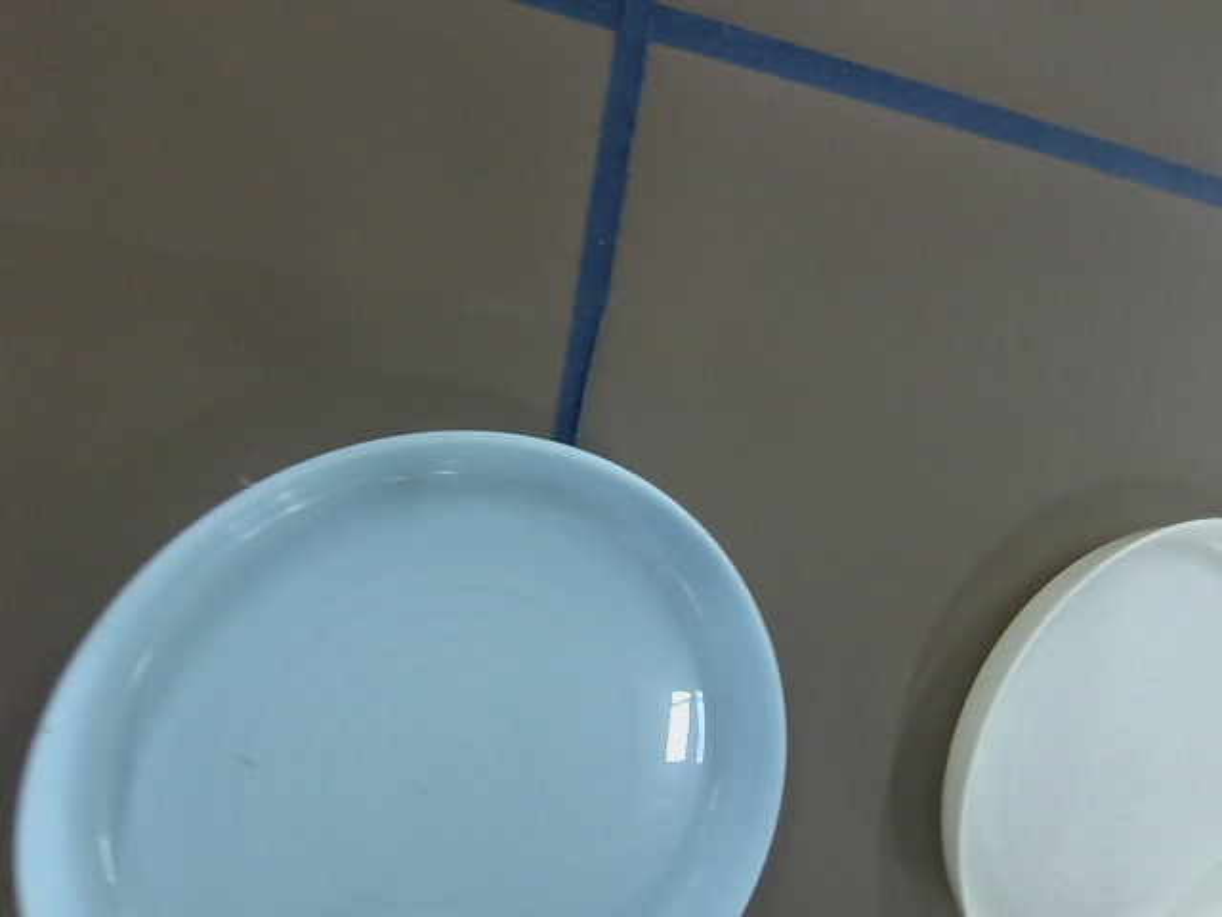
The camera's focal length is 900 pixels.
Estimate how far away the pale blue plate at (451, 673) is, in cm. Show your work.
Physical size ≈ 17.4 cm
Opposite edges: (65, 674), (778, 674)
Size in pixels = 778 - 65 = 713 px
Distance from the camera = focal length × physical size / size in pixels = 900 × 17.4 / 713 = 22.0 cm
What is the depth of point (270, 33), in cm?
20.9
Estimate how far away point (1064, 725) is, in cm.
30.9
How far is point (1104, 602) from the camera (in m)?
0.31
